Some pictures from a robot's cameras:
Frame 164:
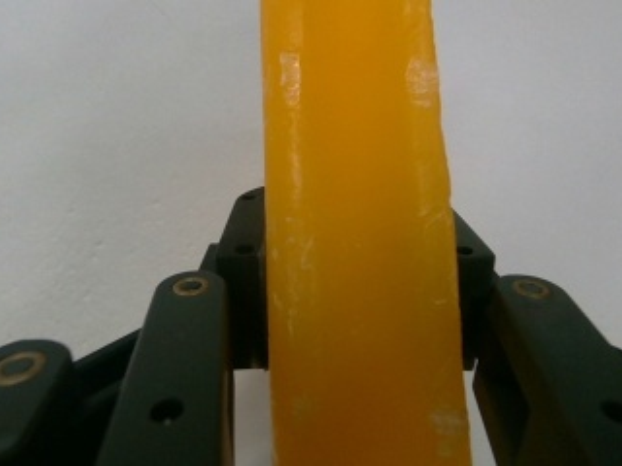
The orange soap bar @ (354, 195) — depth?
Measured from the camera, the orange soap bar @ (354, 195) is 2.9 in away.

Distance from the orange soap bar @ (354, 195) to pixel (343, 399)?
Pixel (343, 399) and the orange soap bar @ (354, 195) are 1.4 in apart.

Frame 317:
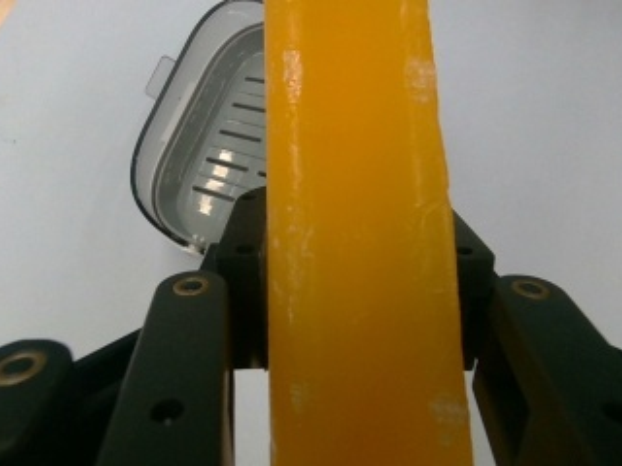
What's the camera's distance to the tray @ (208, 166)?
Looking through the camera, the tray @ (208, 166) is about 8.2 in away.

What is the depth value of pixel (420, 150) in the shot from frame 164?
Pixel (420, 150) in the shot from frame 164 is at a depth of 3.0 in.

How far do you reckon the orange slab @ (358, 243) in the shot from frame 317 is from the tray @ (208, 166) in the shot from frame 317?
From the orange slab @ (358, 243) in the shot from frame 317 to the tray @ (208, 166) in the shot from frame 317 it is 6.0 in.

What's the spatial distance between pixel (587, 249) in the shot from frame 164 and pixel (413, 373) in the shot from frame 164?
A string stretched from pixel (587, 249) in the shot from frame 164 to pixel (413, 373) in the shot from frame 164 would measure 5.0 in.

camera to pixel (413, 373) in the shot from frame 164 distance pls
From where the picture was taken, pixel (413, 373) in the shot from frame 164 is about 2.8 in away.

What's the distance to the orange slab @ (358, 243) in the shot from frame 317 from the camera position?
The distance from the camera to the orange slab @ (358, 243) in the shot from frame 317 is 2.9 in.

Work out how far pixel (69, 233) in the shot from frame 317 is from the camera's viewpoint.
From the lens, pixel (69, 233) in the shot from frame 317 is about 9.4 in away.

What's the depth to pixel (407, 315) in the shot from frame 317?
Seen from the camera, pixel (407, 315) in the shot from frame 317 lies at a depth of 2.8 in.

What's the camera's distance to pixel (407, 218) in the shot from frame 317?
Pixel (407, 218) in the shot from frame 317 appears at a camera distance of 2.9 in.

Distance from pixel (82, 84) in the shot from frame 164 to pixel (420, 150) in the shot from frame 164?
Between pixel (420, 150) in the shot from frame 164 and pixel (82, 84) in the shot from frame 164, the distance is 5.3 in.

